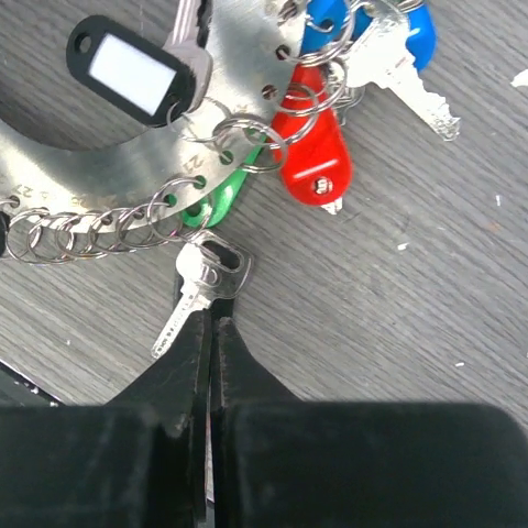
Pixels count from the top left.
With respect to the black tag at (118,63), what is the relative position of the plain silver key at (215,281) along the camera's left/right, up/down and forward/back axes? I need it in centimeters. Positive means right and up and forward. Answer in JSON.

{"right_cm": 3.0, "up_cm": -6.7, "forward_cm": 2.1}

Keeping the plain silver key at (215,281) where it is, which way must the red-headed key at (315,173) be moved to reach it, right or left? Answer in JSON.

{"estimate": "left"}

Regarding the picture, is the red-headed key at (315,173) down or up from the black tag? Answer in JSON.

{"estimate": "down"}

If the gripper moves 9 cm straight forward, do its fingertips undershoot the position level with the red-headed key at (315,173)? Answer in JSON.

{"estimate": false}

